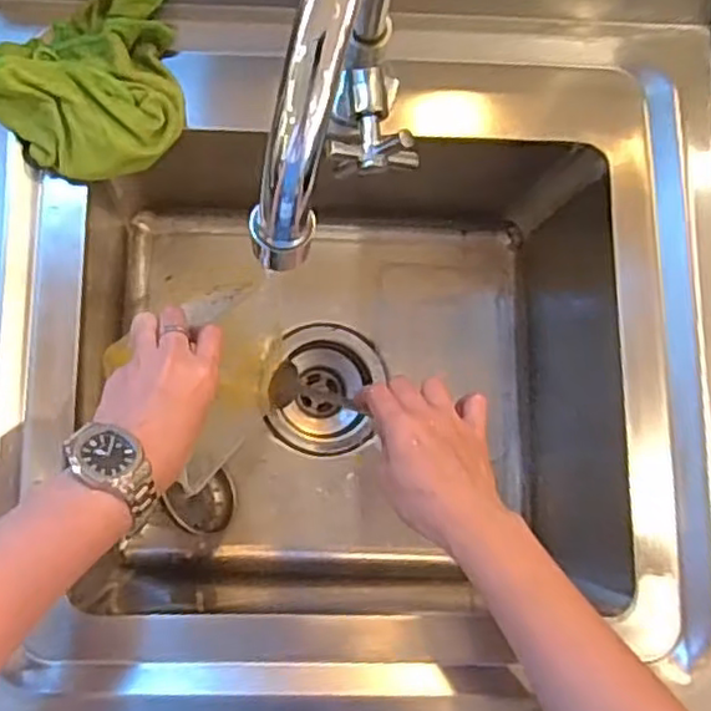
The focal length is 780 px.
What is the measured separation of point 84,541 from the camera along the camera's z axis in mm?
386

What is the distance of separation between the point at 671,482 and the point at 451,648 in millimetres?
185

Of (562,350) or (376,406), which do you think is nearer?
(376,406)

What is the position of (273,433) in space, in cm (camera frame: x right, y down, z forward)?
(-7.6, 7.0, 69.9)

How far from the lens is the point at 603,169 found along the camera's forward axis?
552 millimetres

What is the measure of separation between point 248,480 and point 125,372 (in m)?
0.269

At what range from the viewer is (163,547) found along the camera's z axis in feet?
2.159

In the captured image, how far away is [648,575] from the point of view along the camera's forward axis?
1.684 ft

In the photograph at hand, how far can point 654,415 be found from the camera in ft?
1.730

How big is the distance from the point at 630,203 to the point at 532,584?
26.6 cm

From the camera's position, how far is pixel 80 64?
47.5cm

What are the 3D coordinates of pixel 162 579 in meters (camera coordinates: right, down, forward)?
(-0.166, 0.190, 0.660)

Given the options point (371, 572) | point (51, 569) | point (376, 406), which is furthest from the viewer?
point (371, 572)

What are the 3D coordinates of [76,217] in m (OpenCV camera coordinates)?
(-0.183, -0.090, 0.492)

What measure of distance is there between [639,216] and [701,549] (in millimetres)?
219

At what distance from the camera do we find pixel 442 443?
0.496 meters

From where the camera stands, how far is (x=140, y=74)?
485mm

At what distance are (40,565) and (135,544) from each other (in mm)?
295

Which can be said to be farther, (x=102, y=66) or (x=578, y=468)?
(x=578, y=468)

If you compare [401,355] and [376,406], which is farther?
[401,355]

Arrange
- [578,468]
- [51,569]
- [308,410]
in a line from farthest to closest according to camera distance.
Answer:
[308,410] → [578,468] → [51,569]

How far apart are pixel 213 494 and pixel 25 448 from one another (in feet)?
0.733

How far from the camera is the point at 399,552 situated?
67.6 centimetres
